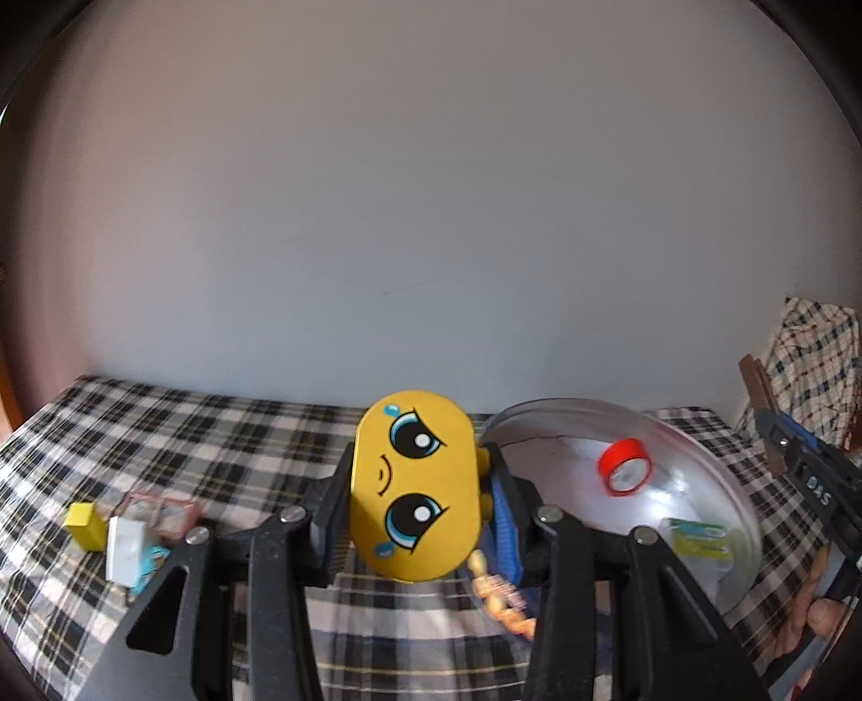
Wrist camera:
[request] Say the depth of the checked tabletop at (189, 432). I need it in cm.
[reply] 29 centimetres.
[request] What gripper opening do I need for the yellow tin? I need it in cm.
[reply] 4 centimetres.
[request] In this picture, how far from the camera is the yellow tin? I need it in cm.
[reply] 9 centimetres.
